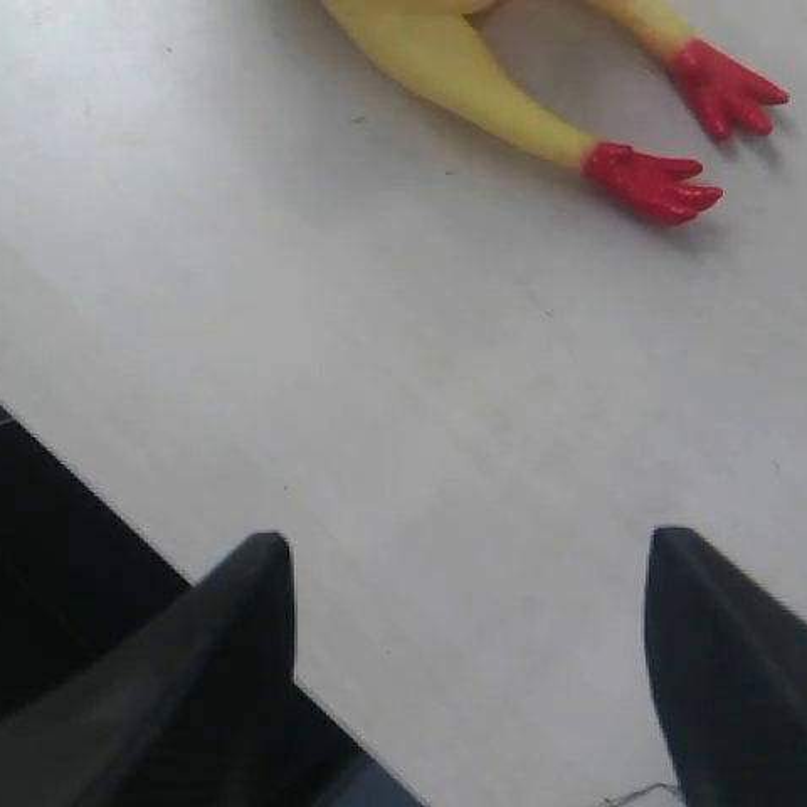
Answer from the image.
1. Quick one: fingertip distance to the small chicken?
22.3 centimetres.
